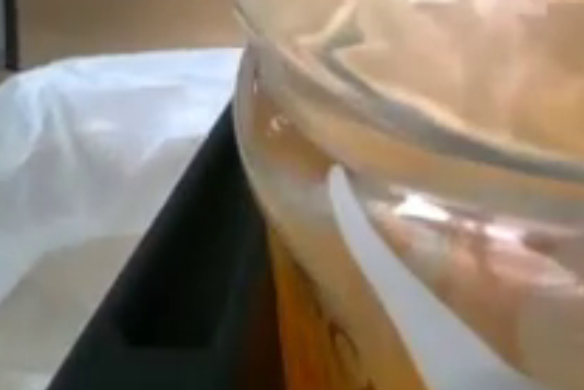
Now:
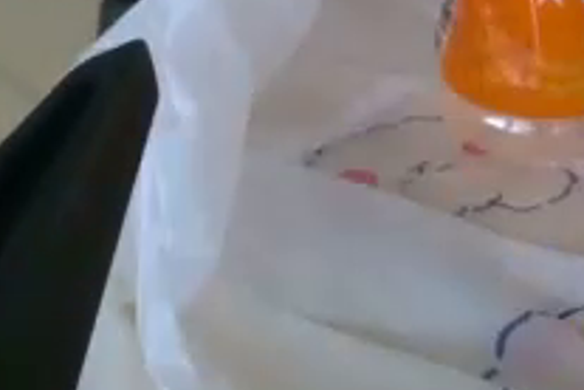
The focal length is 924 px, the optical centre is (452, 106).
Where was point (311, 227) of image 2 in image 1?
out of view
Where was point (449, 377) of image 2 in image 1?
out of view
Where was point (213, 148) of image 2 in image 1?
out of view
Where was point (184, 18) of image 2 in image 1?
out of view
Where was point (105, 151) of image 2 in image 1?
on the gripper
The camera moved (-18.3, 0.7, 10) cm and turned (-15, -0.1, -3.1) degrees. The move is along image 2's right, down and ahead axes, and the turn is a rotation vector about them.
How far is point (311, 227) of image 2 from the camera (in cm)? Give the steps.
In image 1: out of view, so can't triangulate
Estimated depth: about 26.6 cm
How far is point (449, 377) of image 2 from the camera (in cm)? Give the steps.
In image 1: out of view, so can't triangulate
Estimated depth: about 21.9 cm
